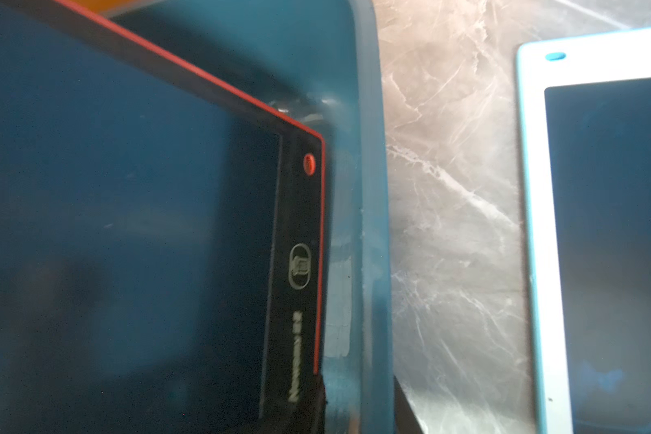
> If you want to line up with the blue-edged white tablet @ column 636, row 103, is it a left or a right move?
right
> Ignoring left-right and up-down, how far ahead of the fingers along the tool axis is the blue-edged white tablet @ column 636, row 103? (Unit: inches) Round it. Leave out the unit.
3
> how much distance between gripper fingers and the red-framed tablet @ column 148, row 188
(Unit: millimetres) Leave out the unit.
102
